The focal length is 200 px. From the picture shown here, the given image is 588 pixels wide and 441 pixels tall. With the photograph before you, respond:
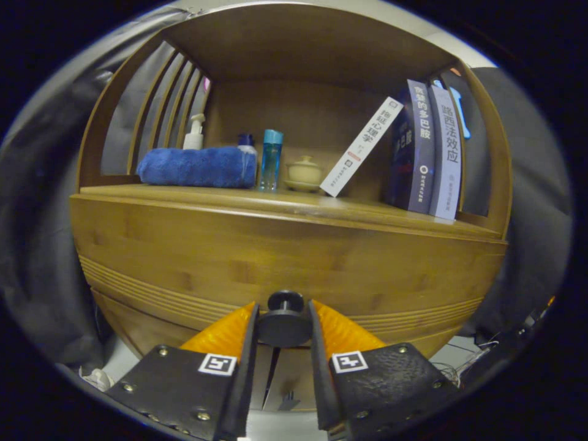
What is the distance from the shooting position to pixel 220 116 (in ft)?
1.50

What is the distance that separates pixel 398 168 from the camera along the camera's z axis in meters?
0.33

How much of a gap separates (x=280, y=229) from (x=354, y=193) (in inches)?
14.84

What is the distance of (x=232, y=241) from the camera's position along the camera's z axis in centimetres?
13.9

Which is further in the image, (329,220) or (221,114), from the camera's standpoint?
(221,114)

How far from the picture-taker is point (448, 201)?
0.21 metres

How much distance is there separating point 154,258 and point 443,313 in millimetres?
304

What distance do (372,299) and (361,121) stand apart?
1.674ft

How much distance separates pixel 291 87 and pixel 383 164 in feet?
1.15

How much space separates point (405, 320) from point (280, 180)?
1.313ft

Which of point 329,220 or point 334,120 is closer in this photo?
point 329,220

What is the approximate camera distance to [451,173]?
20.5 centimetres

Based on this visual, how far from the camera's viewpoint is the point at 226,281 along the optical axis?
144 millimetres

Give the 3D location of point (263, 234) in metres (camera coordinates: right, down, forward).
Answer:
(-0.021, 0.012, 0.139)

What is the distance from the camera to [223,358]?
6.0cm

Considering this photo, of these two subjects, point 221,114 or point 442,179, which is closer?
point 442,179

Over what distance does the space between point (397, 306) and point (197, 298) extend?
0.18 metres

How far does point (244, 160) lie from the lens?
0.27 meters

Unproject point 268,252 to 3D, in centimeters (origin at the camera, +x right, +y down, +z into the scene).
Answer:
(-1.8, 2.6, 14.1)

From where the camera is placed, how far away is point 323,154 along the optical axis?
48.0 cm

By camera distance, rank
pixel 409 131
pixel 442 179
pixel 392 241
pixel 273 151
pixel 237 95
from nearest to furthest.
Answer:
pixel 392 241 < pixel 442 179 < pixel 409 131 < pixel 273 151 < pixel 237 95

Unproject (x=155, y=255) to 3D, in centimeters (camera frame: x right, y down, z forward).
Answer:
(-11.9, 3.4, 14.0)

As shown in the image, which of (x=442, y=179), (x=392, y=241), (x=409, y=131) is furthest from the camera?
(x=409, y=131)
